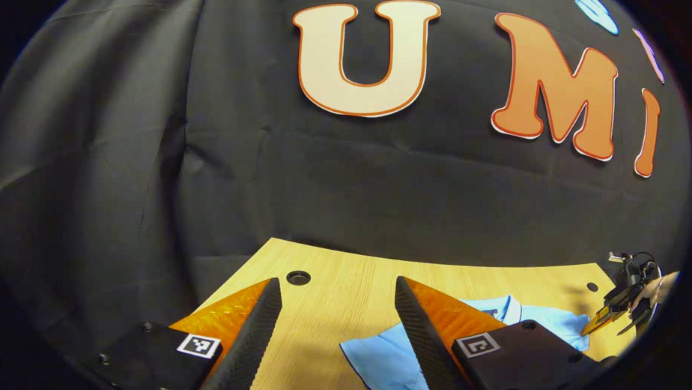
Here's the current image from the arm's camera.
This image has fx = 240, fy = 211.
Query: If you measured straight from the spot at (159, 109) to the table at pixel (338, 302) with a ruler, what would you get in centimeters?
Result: 63.3cm.
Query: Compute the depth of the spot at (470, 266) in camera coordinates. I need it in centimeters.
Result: 54.5cm.
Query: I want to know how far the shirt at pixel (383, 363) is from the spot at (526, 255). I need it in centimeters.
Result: 47.9cm.
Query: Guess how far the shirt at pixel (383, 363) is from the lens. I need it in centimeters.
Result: 28.8cm.
